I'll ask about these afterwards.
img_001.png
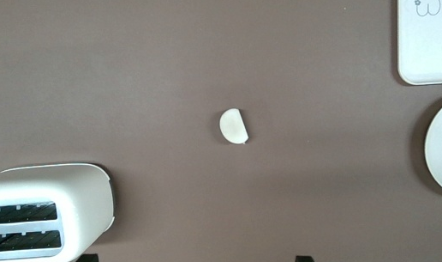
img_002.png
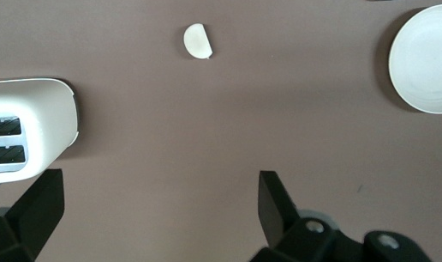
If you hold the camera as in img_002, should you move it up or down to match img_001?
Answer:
up
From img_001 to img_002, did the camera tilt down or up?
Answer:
down
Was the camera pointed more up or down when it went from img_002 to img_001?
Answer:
up
